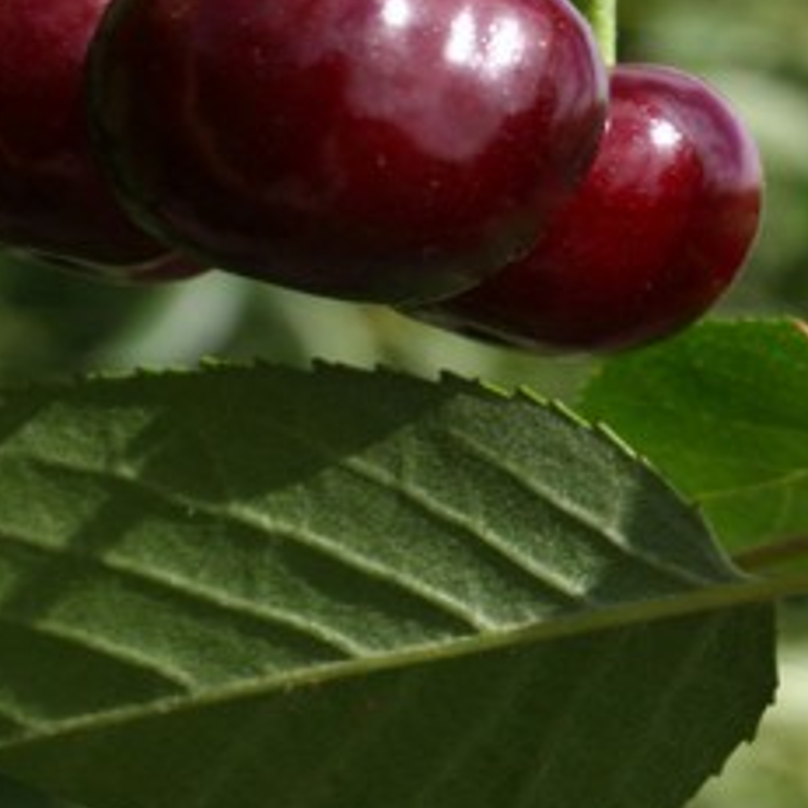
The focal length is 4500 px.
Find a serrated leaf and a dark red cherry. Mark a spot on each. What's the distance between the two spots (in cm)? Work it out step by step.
Serrated leaf: at (792, 438), depth ≈ 26.1 cm
Dark red cherry: at (344, 103), depth ≈ 21.5 cm
Gap across the image ≈ 2.8 cm
Depth gap = 26.1 - 21.5 = 4.6 cm
Distance = √(gap across the image² + depth gap²) = √(2.8² + 4.6²) = 5.4 cm
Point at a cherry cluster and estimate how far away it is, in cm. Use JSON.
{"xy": [320, 131], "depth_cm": 21.6}
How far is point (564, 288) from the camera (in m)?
0.24
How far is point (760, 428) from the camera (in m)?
0.26
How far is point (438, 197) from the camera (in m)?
0.22
